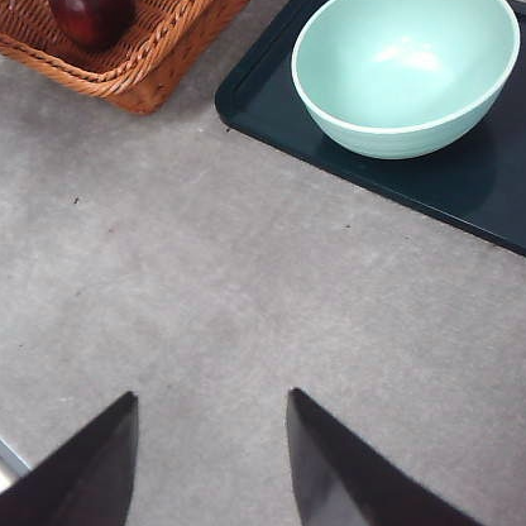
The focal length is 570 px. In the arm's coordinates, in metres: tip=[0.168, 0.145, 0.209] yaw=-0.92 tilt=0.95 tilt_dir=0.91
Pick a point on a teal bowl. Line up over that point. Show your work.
Teal bowl: pixel (406, 58)
Going straight down, the gripper lands at: (337, 521)
Gap right in the picture: about 0.077 m
Gap up in the picture: about 0.277 m
Picture right, in the arm's axes = (cos(yaw), sin(yaw)) = (cos(-0.92), sin(-0.92)) = (0.606, -0.796)
Picture up, in the arm's axes = (-sin(yaw), cos(yaw)) = (0.796, 0.606)
Move = gap right * picture right + gap up * picture up = 0.077 * (0.606, -0.796) + 0.277 * (0.796, 0.606) = (0.267, 0.107) m
New position = tip + move = (0.168, 0.145) + (0.267, 0.107) = (0.435, 0.252) m
Length of the move = sqrt(0.267^2 + 0.107^2) = 0.288 m
Lined up already (within 0.02 m)? 0.288 >= 0.02, so no
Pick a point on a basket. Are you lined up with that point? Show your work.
Basket: pixel (183, 8)
Going straight down, the gripper lands at: (337, 521)
Gap right in the picture: about -0.057 m
Gap up in the picture: about 0.308 m
Picture right, in the arm's axes = (cos(yaw), sin(yaw)) = (cos(-0.92), sin(-0.92)) = (0.606, -0.796)
Picture up, in the arm's axes = (-sin(yaw), cos(yaw)) = (0.796, 0.606)
Move = gap right * picture right + gap up * picture up = -0.057 * (0.606, -0.796) + 0.308 * (0.796, 0.606) = (0.211, 0.232) m
New position = tip + move = (0.168, 0.145) + (0.211, 0.232) = (0.379, 0.377) m
Length of the move = sqrt(0.211^2 + 0.232^2) = 0.314 m
Lined up (within 0.02 m)? 0.314 >= 0.02, so no
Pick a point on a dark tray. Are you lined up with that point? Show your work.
Dark tray: pixel (519, 182)
Going straight down, the gripper lands at: (337, 521)
Gap right in the picture: about 0.121 m
Gap up in the picture: about 0.173 m
Picture right, in the arm's axes = (cos(yaw), sin(yaw)) = (cos(-0.92), sin(-0.92)) = (0.606, -0.796)
Picture up, in the arm's axes = (-sin(yaw), cos(yaw)) = (0.796, 0.606)
Move = gap right * picture right + gap up * picture up = 0.121 * (0.606, -0.796) + 0.173 * (0.796, 0.606) = (0.211, 0.009) m
New position = tip + move = (0.168, 0.145) + (0.211, 0.009) = (0.379, 0.154) m
Length of the move = sqrt(0.211^2 + 0.009^2) = 0.211 m
Lined up (within 0.02 m)? 0.211 >= 0.02, so no
